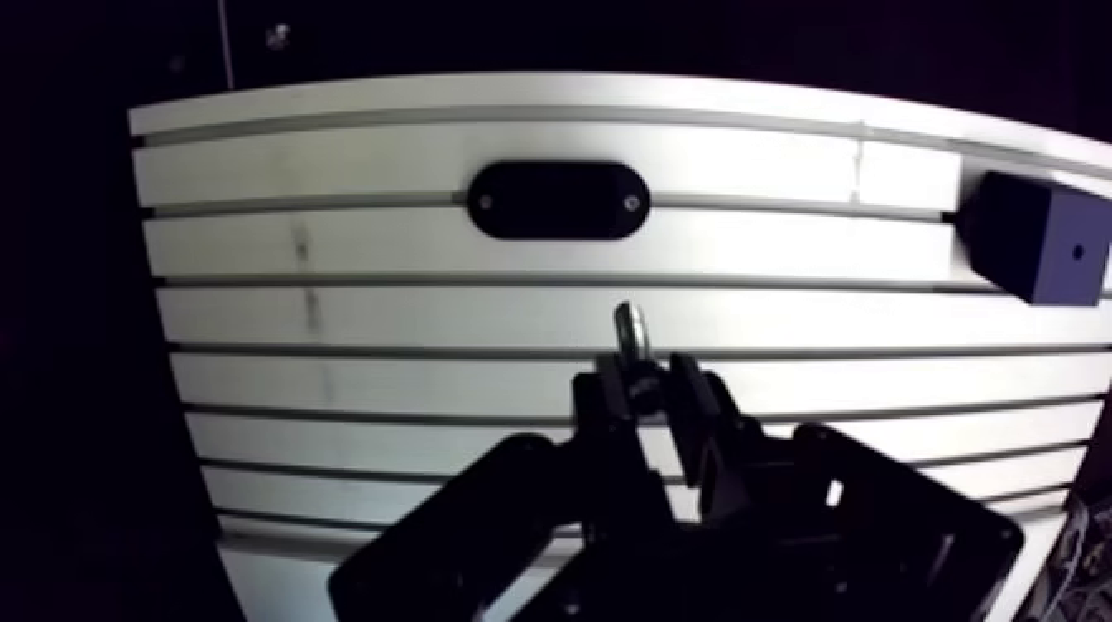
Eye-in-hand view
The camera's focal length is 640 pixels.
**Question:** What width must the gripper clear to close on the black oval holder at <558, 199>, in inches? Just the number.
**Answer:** 1.7

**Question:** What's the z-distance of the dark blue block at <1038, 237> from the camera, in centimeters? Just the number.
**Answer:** 29.4

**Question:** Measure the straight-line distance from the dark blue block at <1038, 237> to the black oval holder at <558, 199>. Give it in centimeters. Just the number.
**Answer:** 30.0

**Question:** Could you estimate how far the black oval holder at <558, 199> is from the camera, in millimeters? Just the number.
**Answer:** 351

